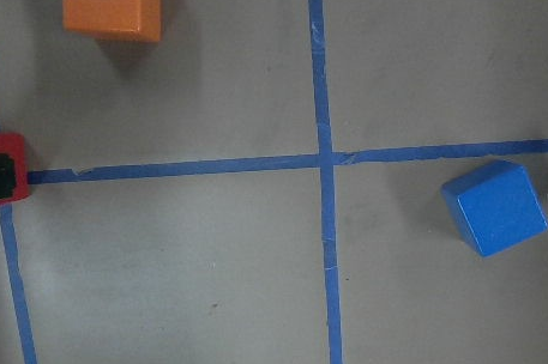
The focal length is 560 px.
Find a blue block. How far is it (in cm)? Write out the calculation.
Position in the image: (497, 213)
Endpoints: (478, 169), (512, 245)
Apparent size = √((512 − 478)² + (245 − 169)²) = 83 px
Real size ≈ 5.9 cm
Distance from the camera = focal length × real size / apparent size = 560 × 5.9 / 83 = 39.8 cm
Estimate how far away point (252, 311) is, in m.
0.441
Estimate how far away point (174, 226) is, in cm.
42.6
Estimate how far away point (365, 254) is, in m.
0.431
